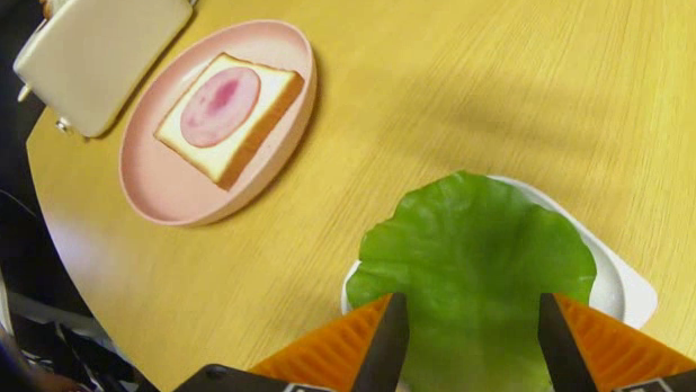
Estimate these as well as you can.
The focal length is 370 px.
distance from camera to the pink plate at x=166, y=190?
27.9 cm.
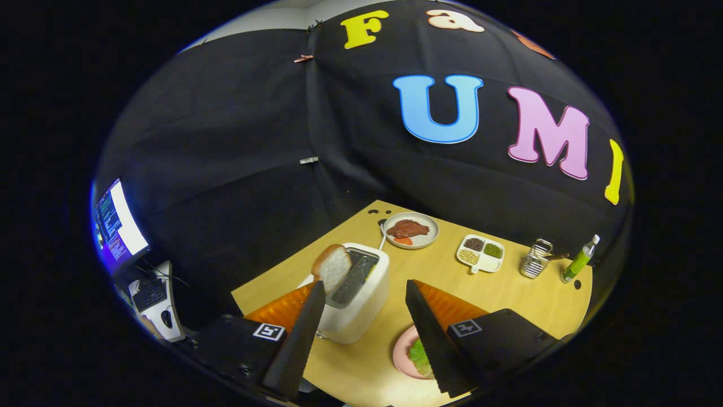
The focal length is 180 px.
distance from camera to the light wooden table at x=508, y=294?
34.1 cm.
